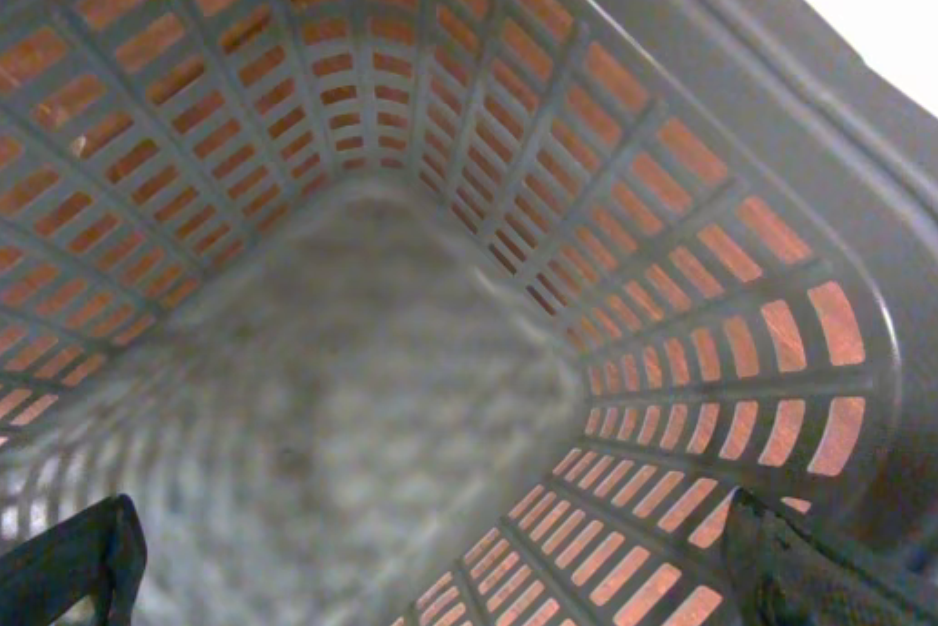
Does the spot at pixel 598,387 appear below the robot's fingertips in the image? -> No.
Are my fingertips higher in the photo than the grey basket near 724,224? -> No.
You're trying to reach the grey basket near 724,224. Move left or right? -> Right.
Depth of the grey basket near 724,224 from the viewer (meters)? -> Approx. 0.196 m.
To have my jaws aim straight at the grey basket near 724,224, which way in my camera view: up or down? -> Up.
